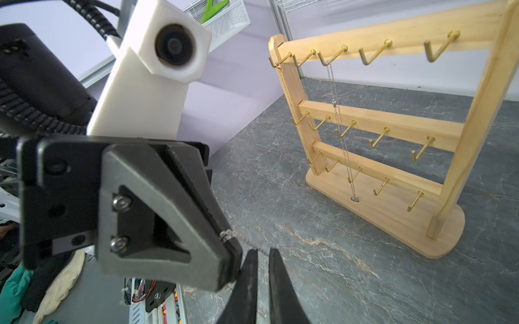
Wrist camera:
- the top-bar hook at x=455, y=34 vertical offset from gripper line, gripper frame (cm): up 10.2
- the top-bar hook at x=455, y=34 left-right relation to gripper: right
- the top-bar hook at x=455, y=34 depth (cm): 11.9
